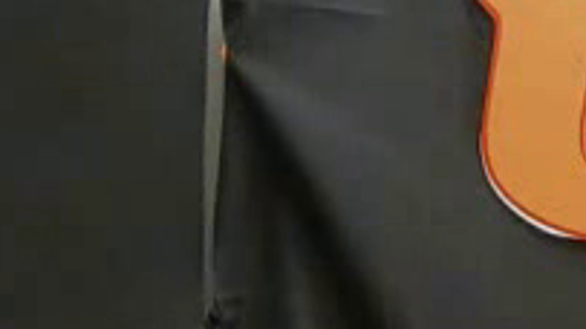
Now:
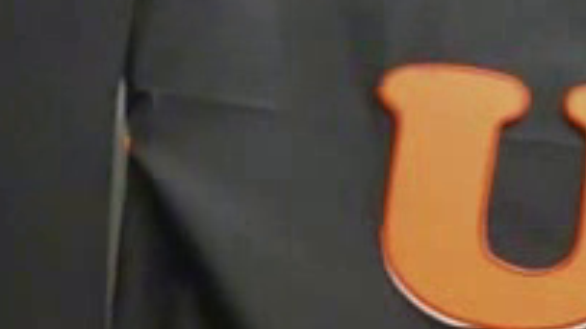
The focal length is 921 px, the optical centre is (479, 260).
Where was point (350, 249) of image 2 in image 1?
[449, 156]
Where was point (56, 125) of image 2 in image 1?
[148, 41]
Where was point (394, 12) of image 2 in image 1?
out of view
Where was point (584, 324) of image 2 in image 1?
out of view
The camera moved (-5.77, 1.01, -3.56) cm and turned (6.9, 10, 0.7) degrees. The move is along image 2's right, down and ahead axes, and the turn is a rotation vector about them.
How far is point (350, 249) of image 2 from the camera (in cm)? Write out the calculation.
Same point in image 1: (449, 156)
Lens distortion: too large to triangulate
Depth by eye ≈ 95.5 cm
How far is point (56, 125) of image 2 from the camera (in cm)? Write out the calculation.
Same point in image 1: (148, 41)
Lens distortion: too large to triangulate
Depth by eye ≈ 85.6 cm
